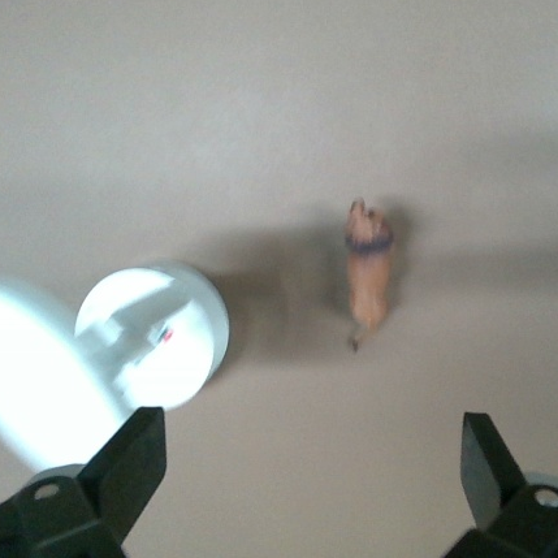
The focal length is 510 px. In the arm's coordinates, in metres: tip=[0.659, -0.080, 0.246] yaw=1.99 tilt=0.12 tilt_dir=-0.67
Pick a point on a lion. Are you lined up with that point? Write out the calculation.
Lion: at (368, 275)
Going straight down, the gripper lands at: (361, 298)
Error right in the image ~ 0.006 m
Error up in the image ~ 0.019 m
Image right, in the arm's axes = (cos(yaw), sin(yaw)) = (cos(1.99), sin(1.99)) = (-0.407, 0.913)
Image up, in the arm's axes = (-sin(yaw), cos(yaw)) = (-0.913, -0.407)
Move = error right * image right + error up * image up = 0.006 * (-0.407, 0.913) + 0.019 * (-0.913, -0.407) = (-0.020, -0.002) m
Target = tip + move = (0.659, -0.080) + (-0.020, -0.002) = (0.639, -0.082) m
Length of the move = sqrt((-0.020)**2 + (-0.002)**2) = 0.02010 m
Lined up (within 0.02 m)? 0.02010 >= 0.02, so no
